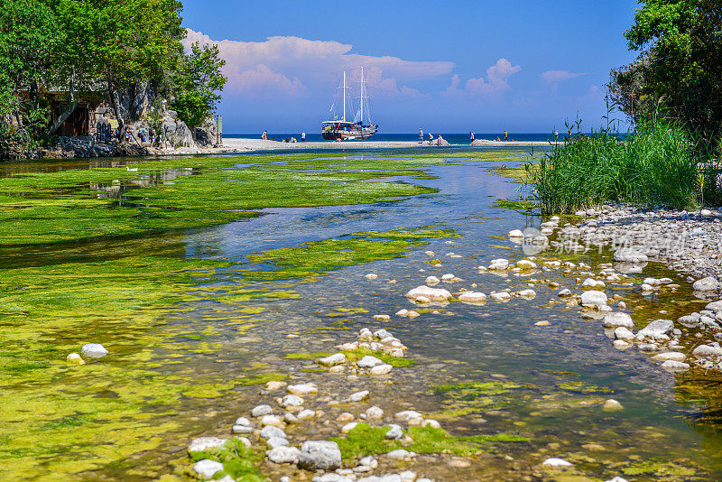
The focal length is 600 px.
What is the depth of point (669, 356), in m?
5.60
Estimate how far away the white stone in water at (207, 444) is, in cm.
387.0
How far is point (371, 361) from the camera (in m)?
5.37
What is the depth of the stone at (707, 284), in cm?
816.4
